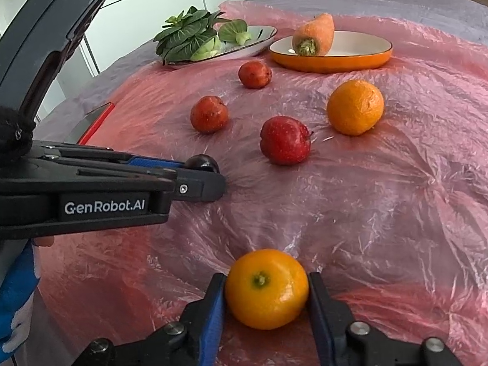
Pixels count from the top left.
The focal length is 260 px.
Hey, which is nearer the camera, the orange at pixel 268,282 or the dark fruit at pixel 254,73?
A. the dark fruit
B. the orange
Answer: B
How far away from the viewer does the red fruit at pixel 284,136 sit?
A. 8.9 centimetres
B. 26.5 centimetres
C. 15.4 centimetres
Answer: C
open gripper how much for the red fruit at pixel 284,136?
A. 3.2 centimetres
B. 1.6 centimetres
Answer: A
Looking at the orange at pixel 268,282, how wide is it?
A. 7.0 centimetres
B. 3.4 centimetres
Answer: B
